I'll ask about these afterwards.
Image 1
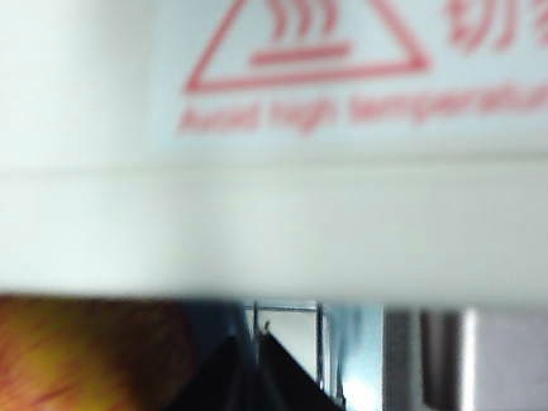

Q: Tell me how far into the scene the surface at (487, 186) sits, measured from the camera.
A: About 4.5 cm.
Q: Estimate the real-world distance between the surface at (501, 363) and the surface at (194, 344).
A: About 6.6 cm.
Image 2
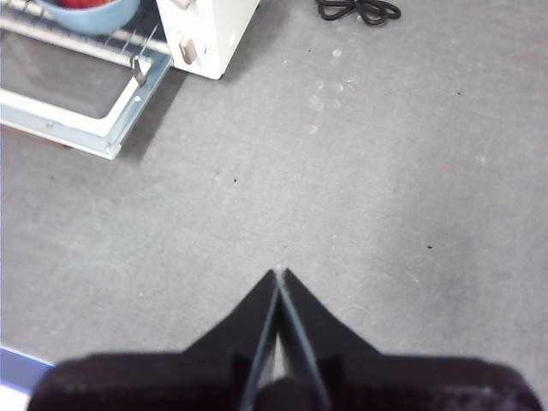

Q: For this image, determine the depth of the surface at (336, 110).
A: About 53.4 cm.
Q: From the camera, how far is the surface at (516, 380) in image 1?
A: About 8.4 cm.
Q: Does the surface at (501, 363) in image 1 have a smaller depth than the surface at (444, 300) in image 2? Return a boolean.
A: True
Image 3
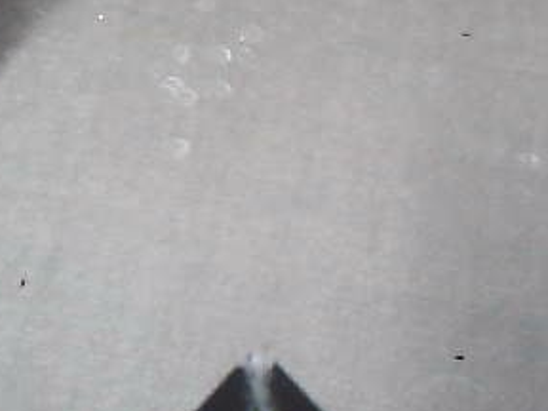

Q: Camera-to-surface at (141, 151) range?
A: About 53.2 cm.
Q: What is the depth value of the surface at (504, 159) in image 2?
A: About 51.8 cm.
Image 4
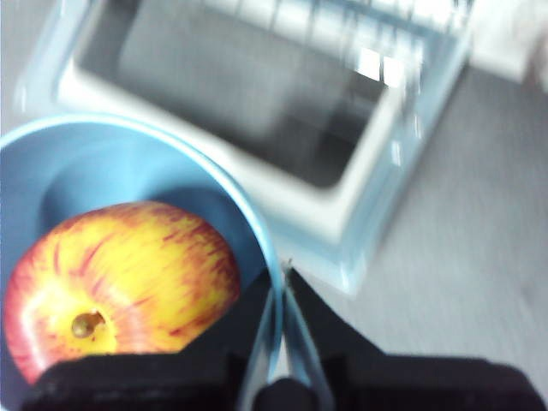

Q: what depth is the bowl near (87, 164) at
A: About 15.0 cm.
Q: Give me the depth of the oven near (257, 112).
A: About 30.2 cm.
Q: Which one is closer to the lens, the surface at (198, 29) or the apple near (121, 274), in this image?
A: The apple near (121, 274).
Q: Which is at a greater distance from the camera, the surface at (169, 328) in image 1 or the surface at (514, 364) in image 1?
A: The surface at (169, 328) in image 1.
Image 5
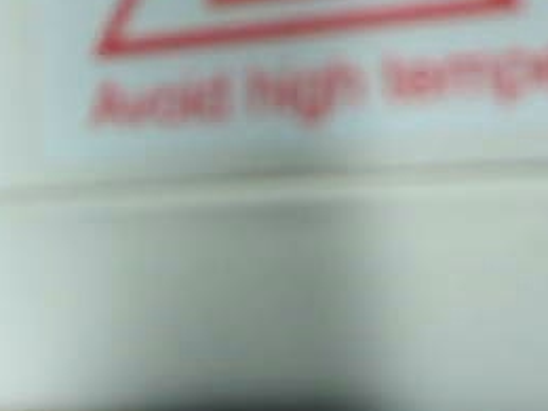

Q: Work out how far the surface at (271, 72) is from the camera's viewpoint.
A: About 5.2 cm.
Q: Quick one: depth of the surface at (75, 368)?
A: About 6.0 cm.
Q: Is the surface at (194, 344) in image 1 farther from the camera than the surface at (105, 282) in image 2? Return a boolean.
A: False
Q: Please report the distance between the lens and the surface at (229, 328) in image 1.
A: About 12.8 cm.
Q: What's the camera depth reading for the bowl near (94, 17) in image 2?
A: About 43.8 cm.
